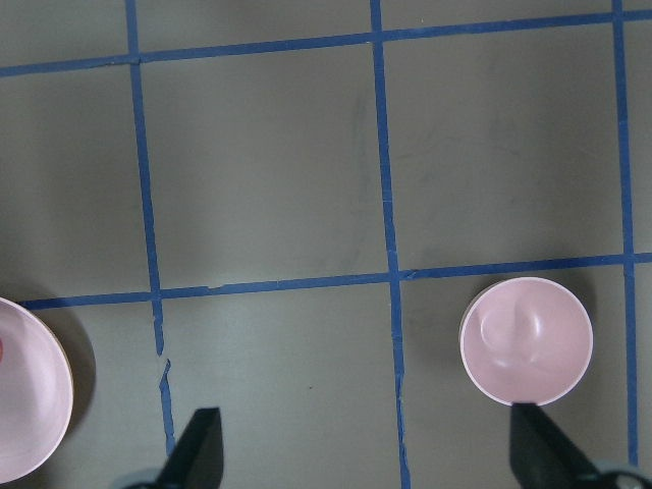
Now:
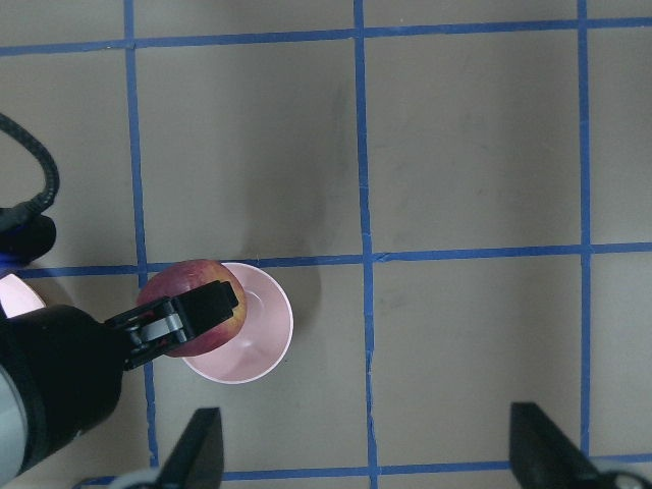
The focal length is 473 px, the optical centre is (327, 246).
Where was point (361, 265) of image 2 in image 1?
[387, 284]
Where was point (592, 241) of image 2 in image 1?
[635, 250]
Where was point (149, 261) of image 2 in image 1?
[162, 287]
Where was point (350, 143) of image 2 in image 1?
[372, 154]
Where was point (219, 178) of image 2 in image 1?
[234, 197]
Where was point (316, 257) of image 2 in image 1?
[340, 277]
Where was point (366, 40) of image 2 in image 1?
[384, 44]
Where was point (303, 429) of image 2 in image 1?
[331, 459]
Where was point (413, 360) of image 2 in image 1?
[446, 383]
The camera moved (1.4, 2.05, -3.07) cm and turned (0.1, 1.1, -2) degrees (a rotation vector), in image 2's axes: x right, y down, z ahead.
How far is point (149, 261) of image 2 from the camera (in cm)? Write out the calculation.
Match in image 1: (162, 287)
Lens distortion: small
With the camera's turn undone = (162, 287) rotated by (-0.1, -1.1, 2) degrees = (150, 282)
Shift in y = 282 - 261 = 21 px
Pixels from centre = 282 - 246 = 36 px
Depth = (focal length * move down - pixels from centre * move ahead) / shift = (473 * 2.05 - 36 * (-3.07)) / 21 = (969.65 - (-110.52)) / 21 = 1080.17 / 21 = 51.4 cm
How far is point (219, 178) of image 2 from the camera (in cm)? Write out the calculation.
Match in image 1: (234, 197)
Lens distortion: small
With the camera's turn undone = (234, 197) rotated by (-0.1, -1.1, 2) degrees = (226, 194)
Shift in y = 194 - 178 = 16 px
Pixels from centre = 194 - 246 = -52 px
Depth = (focal length * move down - pixels from centre * move ahead) / shift = (473 * 2.05 - (-52) * (-3.07)) / 16 = (969.65 - 159.64) / 16 = 810.01 / 16 = 50.6 cm
